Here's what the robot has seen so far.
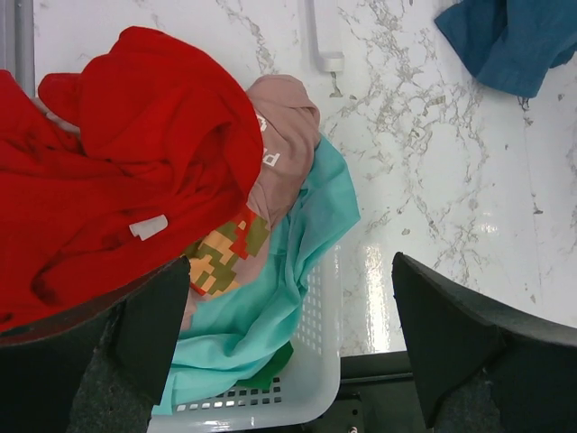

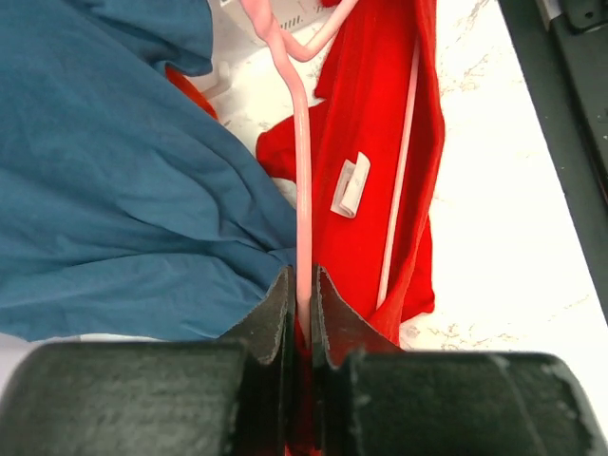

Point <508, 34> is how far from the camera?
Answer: The depth is 38.4 centimetres.
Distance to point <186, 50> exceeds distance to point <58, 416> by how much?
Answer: Approximately 38.3 centimetres.
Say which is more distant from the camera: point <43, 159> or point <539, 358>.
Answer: Point <43, 159> is farther.
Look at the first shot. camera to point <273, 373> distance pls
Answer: 34.2 centimetres, roughly.
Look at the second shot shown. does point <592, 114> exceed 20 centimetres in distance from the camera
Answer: Yes
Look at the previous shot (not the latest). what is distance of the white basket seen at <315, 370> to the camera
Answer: Estimated at 31.5 centimetres.
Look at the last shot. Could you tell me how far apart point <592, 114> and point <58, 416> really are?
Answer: Somewhere around 44.1 centimetres.
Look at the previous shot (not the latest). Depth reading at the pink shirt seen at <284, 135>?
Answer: The pink shirt seen at <284, 135> sits about 28.9 centimetres away.
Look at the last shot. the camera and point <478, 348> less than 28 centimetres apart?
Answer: No
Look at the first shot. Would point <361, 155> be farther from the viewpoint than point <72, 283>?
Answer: Yes
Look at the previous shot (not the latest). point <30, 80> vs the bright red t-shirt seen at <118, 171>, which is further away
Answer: Point <30, 80> is more distant.
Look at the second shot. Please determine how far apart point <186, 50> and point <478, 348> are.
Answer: I get 44.1 centimetres.
